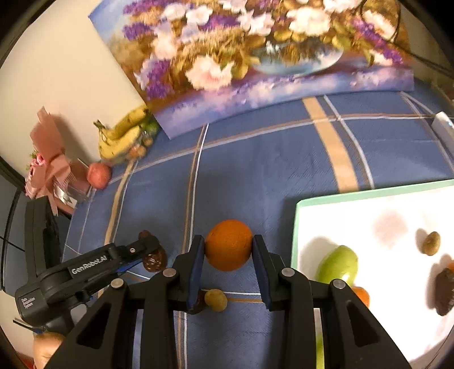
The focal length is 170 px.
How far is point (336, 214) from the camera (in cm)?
16.0
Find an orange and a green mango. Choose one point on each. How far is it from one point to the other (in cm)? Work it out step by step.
Orange: at (229, 241), depth ≈ 11.4 cm
Green mango: at (339, 264), depth ≈ 11.2 cm
Offset across the image ≈ 9.5 cm
Depth offset = 11.4 − 11.2 = 0.2 cm
Total distance = √(offset across the image² + depth offset²) = √(9.5² + 0.2²) = 9.5 cm
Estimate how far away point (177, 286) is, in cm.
7.4
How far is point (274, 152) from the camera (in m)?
0.230
